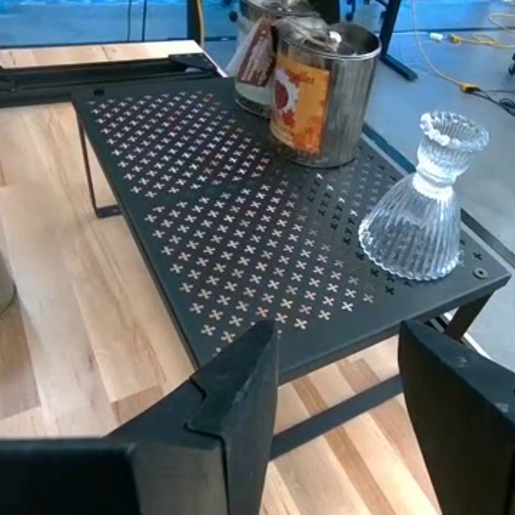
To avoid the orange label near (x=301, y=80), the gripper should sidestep right.
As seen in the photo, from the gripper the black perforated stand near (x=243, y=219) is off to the left.
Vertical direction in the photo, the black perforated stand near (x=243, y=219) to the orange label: up.
